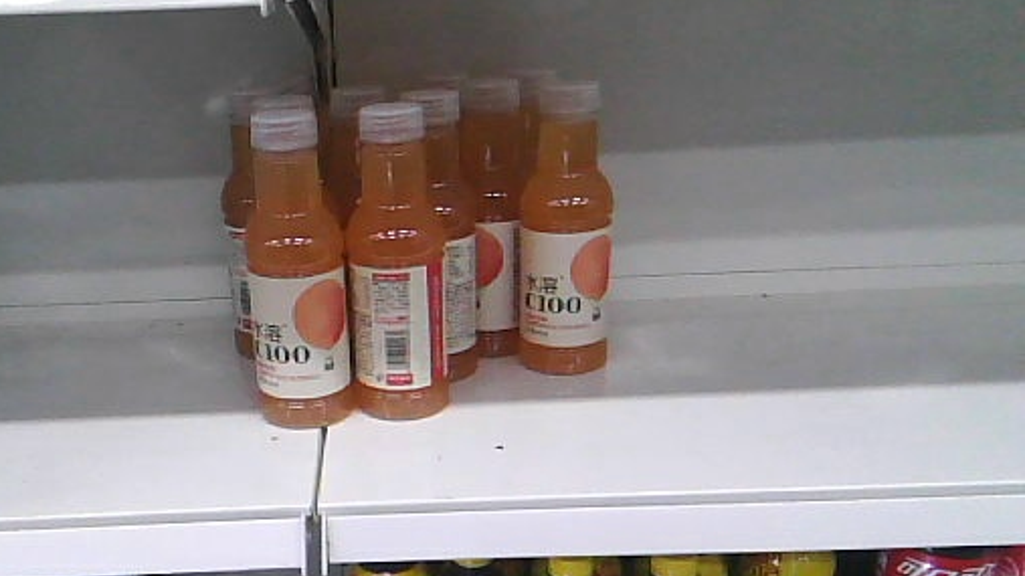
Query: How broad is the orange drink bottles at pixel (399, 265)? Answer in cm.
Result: The physical width of the orange drink bottles at pixel (399, 265) comes out to 5.9 centimeters.
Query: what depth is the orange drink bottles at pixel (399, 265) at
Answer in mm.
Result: The orange drink bottles at pixel (399, 265) lies at roughly 614 millimeters from the camera.
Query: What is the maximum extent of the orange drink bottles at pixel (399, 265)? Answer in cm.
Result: The object referred to as the orange drink bottles at pixel (399, 265) is roughly 19.7 centimeters long.
